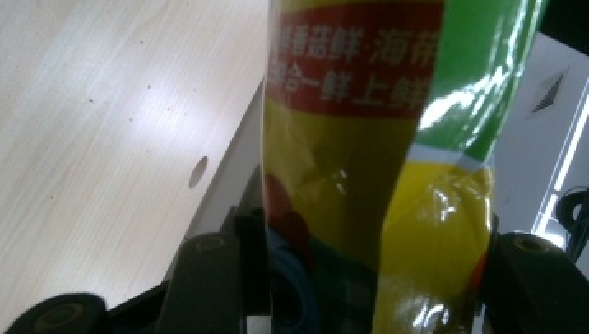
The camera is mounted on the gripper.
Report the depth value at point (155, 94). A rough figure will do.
27 cm
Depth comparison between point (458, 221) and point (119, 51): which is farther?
Point (119, 51)
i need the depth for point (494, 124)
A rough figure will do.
6 cm
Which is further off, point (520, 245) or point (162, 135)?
Point (162, 135)
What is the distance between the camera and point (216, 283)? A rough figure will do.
6 cm
